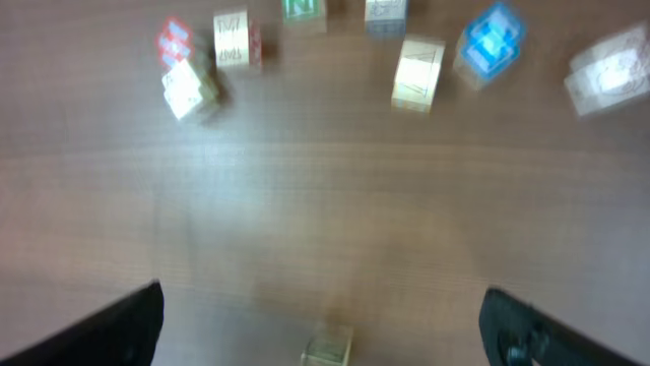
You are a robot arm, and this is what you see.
Input: Which of pixel (x=616, y=259) and pixel (x=41, y=110) is the camera farther from?
a: pixel (x=41, y=110)
b: pixel (x=616, y=259)
Output: a
Input: what is distance of pixel (x=159, y=272) to the camera
a: 0.325 meters
b: 0.158 meters
Output: a
Input: Estimate the distance between the camera and pixel (x=483, y=212).
a: 0.058 meters
b: 0.259 meters
c: 0.122 meters
Output: b
Input: How much extra distance from the camera does pixel (x=277, y=267) have compared with pixel (x=511, y=25)?
a: 0.071 meters
b: 0.151 meters
Output: a
Input: For this image, determine the depth of pixel (x=523, y=112).
a: 0.076 meters
b: 0.252 meters
c: 0.042 meters
d: 0.138 meters
Output: b
